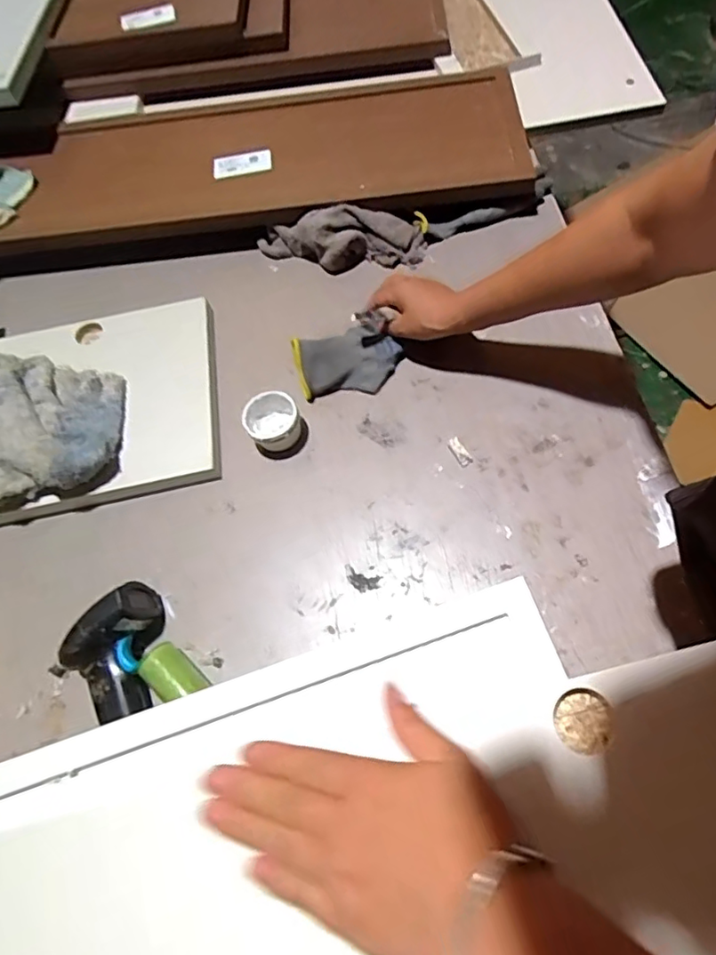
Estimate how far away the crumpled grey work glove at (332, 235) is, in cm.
73.0
